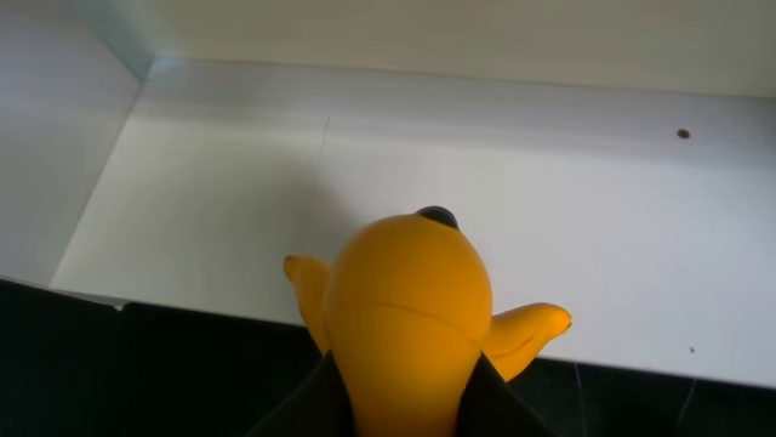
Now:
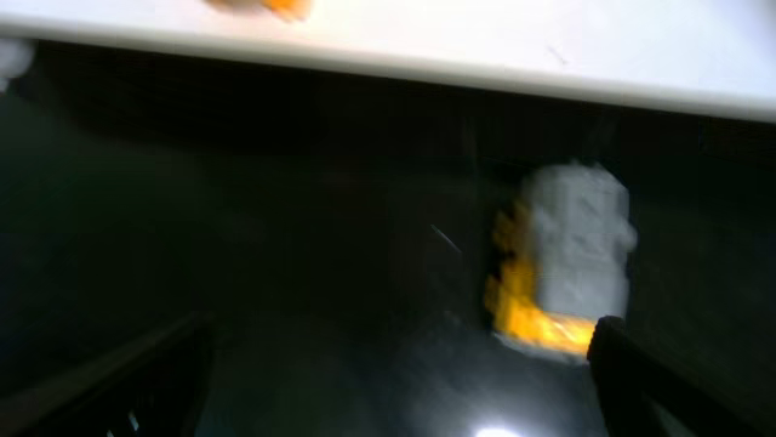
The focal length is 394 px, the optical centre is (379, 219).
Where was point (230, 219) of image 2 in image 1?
out of view
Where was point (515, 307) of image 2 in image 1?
out of view
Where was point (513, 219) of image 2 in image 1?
out of view
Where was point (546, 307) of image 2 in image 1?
out of view
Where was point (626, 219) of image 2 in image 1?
out of view
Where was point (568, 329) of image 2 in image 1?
out of view
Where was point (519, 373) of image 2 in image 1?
out of view
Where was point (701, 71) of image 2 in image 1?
out of view
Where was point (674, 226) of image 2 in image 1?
out of view
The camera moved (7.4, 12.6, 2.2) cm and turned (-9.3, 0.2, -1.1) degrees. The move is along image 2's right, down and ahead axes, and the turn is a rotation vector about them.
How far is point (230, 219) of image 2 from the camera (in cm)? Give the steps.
In image 1: out of view, so can't triangulate
Depth ≈ 28.8 cm
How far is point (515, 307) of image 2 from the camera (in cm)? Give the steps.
In image 1: out of view, so can't triangulate
Depth ≈ 22.7 cm
